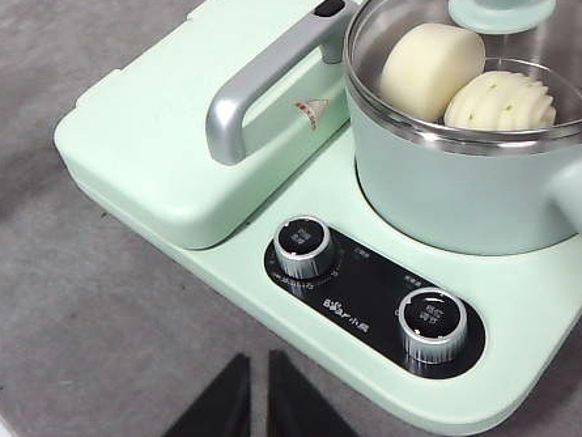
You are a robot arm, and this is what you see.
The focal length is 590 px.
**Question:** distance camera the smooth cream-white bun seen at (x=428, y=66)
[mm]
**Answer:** 333 millimetres.

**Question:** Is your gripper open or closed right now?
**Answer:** It looks nearly closed, with only a narrow gap between the dark, blurry fingers.

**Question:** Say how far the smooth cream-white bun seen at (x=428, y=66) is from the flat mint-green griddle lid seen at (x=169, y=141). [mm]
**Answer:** 167 millimetres.

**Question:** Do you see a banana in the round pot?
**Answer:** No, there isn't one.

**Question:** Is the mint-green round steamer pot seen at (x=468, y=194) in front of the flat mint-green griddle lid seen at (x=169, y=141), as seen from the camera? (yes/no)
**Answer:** Yes.

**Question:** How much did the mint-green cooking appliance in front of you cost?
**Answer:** Can't tell from the photo.

